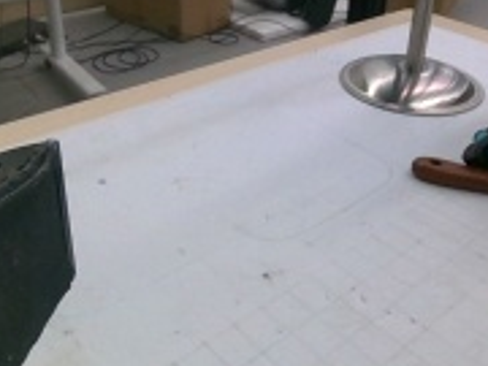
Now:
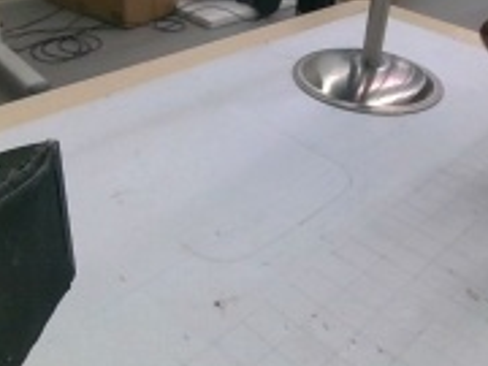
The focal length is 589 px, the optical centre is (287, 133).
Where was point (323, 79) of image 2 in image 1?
[369, 83]
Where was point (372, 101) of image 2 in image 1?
[416, 103]
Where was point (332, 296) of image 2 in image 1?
[369, 273]
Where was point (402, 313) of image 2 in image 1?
[434, 290]
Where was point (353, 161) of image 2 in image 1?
[394, 157]
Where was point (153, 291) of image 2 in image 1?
[208, 263]
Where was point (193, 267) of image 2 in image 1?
[245, 244]
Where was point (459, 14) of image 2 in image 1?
out of view
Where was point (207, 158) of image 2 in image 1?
[258, 152]
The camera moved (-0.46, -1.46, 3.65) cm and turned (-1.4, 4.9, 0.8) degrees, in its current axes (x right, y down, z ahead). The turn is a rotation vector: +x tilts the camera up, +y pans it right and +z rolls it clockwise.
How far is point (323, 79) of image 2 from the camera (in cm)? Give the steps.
Same point in image 1: (369, 83)
Lens distortion: small
Corrected for the turn = (369, 83) rotated by (1.4, -4.9, -0.8) degrees = (317, 68)
Disparity in y = 68 - 79 = -11 px
Pixels from centre = 68 - 133 = -65 px
Depth = (focal length * move down - pixels from centre * move ahead) / disparity = (589 * (-1.46) - (-65) * 3.65) / (-11) = (-859.94 - (-237.25)) / (-11) = -622.69 / (-11) = 56.6 cm
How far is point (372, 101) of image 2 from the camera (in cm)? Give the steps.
Same point in image 1: (416, 103)
Lens distortion: small
Corrected for the turn = (416, 103) rotated by (1.4, -4.9, -0.8) degrees = (364, 88)
Disparity in y = 88 - 101 = -13 px
Pixels from centre = 88 - 133 = -45 px
Depth = (focal length * move down - pixels from centre * move ahead) / disparity = (589 * (-1.46) - (-45) * 3.65) / (-13) = (-859.94 - (-164.25)) / (-13) = -695.69 / (-13) = 53.5 cm
